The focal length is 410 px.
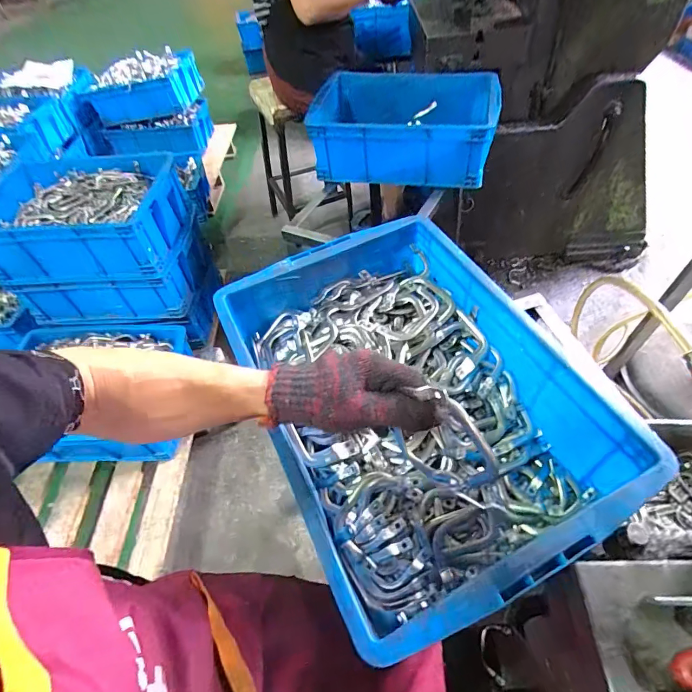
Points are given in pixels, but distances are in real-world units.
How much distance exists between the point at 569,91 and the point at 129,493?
1.706 meters

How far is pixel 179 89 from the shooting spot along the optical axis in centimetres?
227.8

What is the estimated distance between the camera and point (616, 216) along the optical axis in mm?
1544

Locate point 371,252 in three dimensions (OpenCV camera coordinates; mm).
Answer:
(40, -146, 650)

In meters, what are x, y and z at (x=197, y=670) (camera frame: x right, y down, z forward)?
(-0.135, 0.297, 0.378)

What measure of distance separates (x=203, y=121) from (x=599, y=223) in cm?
215.3

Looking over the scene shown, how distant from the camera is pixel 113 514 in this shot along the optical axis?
1.081m

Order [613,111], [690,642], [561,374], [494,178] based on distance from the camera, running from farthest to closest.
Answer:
[494,178], [613,111], [561,374], [690,642]

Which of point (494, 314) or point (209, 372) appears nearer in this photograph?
point (209, 372)

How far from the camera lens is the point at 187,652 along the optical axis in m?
0.385

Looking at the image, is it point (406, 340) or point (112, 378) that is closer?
point (112, 378)

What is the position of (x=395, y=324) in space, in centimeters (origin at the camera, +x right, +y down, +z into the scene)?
(7.4, -3.2, 60.9)

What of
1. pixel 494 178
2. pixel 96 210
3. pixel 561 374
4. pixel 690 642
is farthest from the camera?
pixel 494 178

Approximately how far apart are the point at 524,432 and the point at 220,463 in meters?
1.008

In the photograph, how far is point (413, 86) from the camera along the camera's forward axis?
119.5 cm

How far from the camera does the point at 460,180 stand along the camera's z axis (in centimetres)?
109.0

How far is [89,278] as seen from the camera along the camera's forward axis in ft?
3.834

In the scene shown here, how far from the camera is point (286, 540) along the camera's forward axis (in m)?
1.126

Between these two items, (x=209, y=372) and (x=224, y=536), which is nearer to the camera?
(x=209, y=372)

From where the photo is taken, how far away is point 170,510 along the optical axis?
1074mm

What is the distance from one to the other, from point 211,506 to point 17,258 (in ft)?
2.796

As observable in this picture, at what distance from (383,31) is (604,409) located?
1529mm

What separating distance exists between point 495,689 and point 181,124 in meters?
2.716
